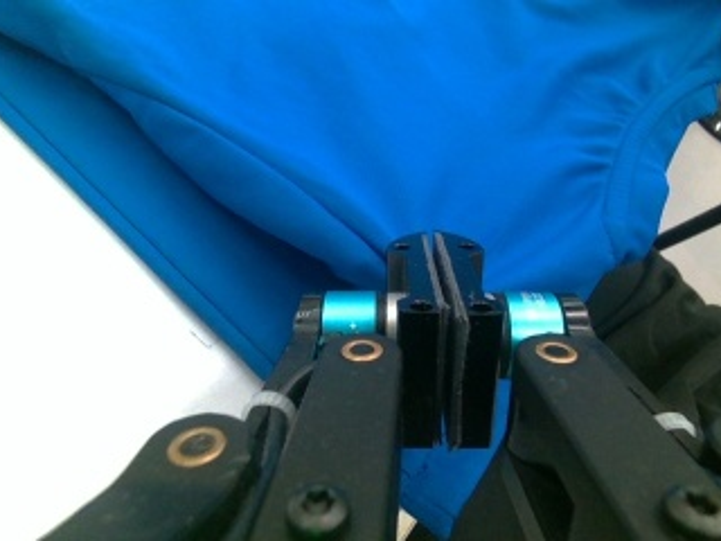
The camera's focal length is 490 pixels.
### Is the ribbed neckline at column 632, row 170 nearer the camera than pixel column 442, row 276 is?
No.

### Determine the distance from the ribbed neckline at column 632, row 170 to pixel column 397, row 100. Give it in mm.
approx 88 millimetres

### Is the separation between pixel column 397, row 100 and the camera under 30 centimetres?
Yes.

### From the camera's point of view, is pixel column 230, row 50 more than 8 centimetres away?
Yes.

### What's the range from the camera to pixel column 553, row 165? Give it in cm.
I'd say 16.6 centimetres.

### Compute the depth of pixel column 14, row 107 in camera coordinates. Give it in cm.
About 14.3 centimetres from the camera.

